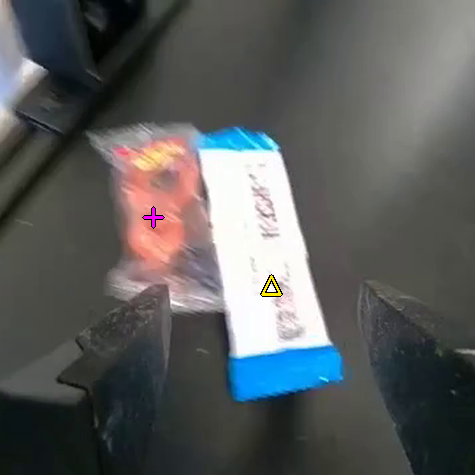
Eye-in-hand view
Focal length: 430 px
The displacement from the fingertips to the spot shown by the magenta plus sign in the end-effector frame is 3.4 centimetres left, 0.8 centimetres up and 4.9 centimetres forward.
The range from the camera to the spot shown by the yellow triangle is 14.5 centimetres.
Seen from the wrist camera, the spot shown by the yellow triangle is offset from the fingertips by 0.6 centimetres right.
